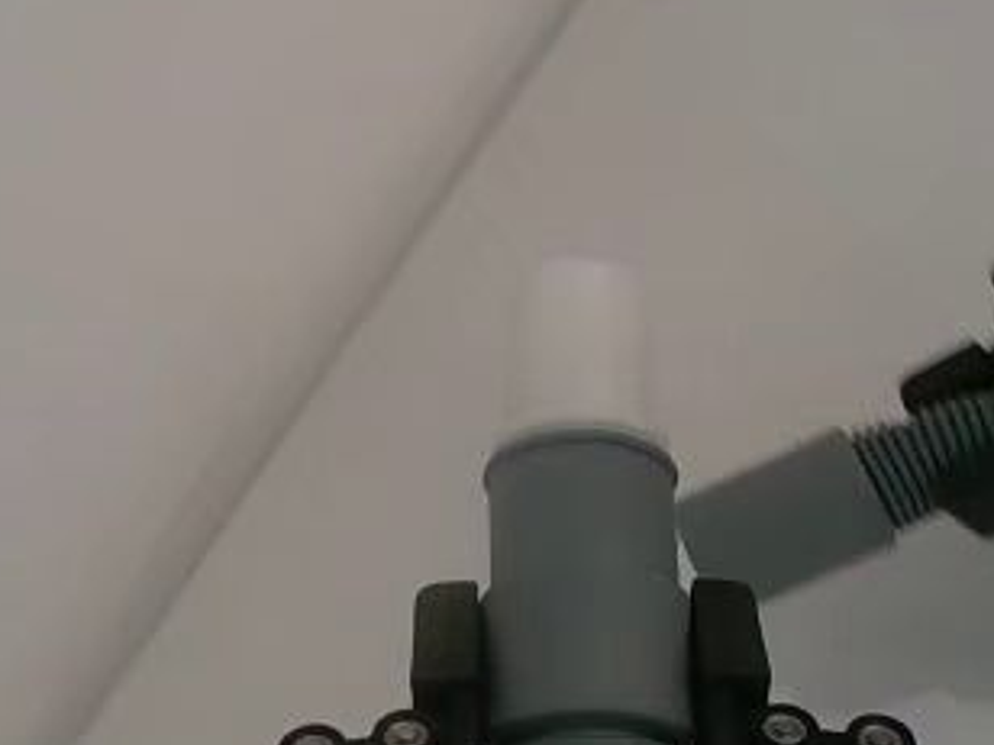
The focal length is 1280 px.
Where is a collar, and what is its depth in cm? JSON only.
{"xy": [582, 549], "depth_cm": 15.1}
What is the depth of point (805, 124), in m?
0.40
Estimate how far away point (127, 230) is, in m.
0.36
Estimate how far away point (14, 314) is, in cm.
34.0
